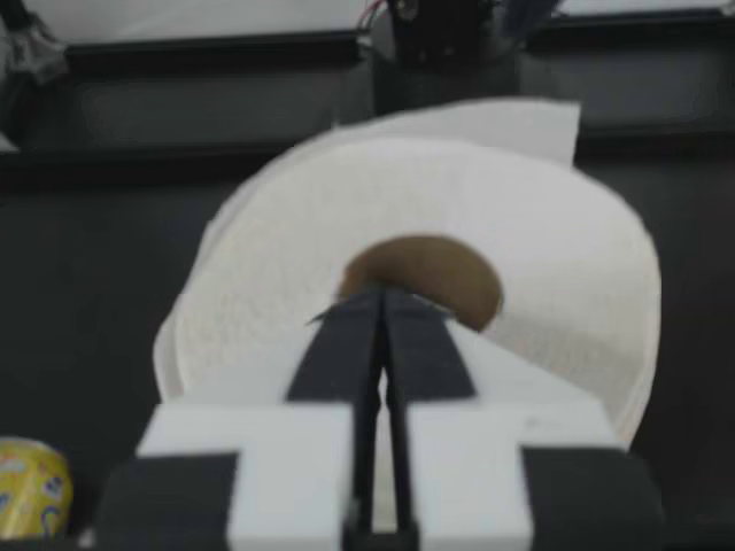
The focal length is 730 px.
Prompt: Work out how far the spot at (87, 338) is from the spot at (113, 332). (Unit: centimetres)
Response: Around 1.6 centimetres.

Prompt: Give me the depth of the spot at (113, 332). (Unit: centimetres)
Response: 47.3 centimetres, roughly.

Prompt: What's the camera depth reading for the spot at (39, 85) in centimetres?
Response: That's 61.8 centimetres.

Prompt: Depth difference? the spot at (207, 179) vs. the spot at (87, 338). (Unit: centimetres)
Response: By about 7.6 centimetres.

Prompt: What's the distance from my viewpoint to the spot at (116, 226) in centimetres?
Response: 53.2 centimetres.

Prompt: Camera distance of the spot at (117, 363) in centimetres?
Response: The spot at (117, 363) sits about 45.7 centimetres away.

